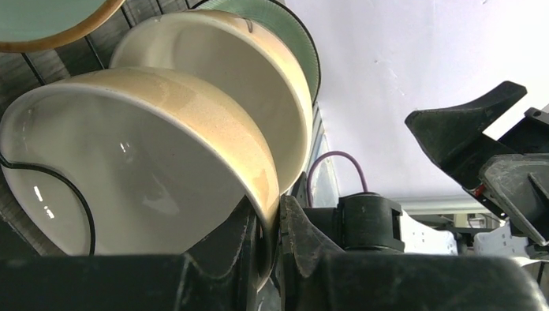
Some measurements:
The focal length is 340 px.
**Question:** does the point at [296, 236] sit closer to the lens than the point at [525, 156] does
[1] Yes
[2] No
**Answer:** 1

**Question:** The point at [506, 301] — depth?
[1] 13.6 cm
[2] 6.5 cm
[3] 3.1 cm
[4] 28.4 cm
**Answer:** 3

**Question:** Depth reading at the point at [85, 252]?
[1] 28.3 cm
[2] 5.6 cm
[3] 9.6 cm
[4] 16.5 cm
**Answer:** 4

**Question:** Which is nearer to us in this shot, the point at [316, 1] or the point at [540, 186]?
[1] the point at [316, 1]
[2] the point at [540, 186]
**Answer:** 2

**Question:** Estimate, in the real 3D scene, the distance from the point at [525, 156] to the point at [296, 236].
[1] 20.4 cm
[2] 9.4 cm
[3] 4.3 cm
**Answer:** 1

**Question:** How far back from the lens is the point at [73, 147]?
[1] 28.6 cm
[2] 102.4 cm
[3] 15.1 cm
[4] 54.1 cm
**Answer:** 3

